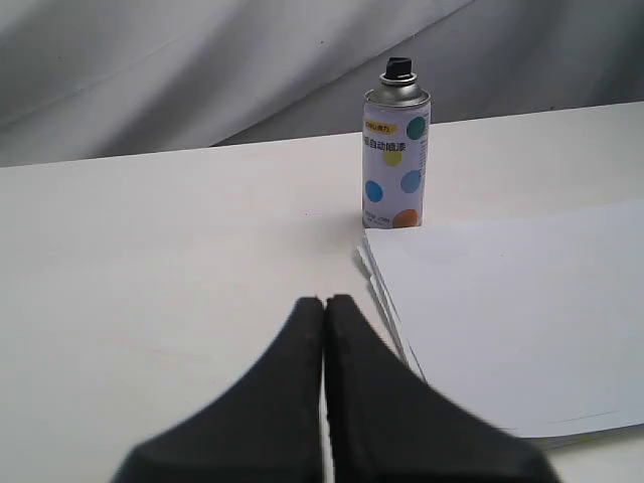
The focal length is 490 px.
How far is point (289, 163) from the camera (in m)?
0.629
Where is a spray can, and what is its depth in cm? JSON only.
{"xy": [395, 159], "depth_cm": 43.5}
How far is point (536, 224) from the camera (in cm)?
47.5
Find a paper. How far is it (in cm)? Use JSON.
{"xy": [513, 313], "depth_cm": 37.3}
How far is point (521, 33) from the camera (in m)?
0.989
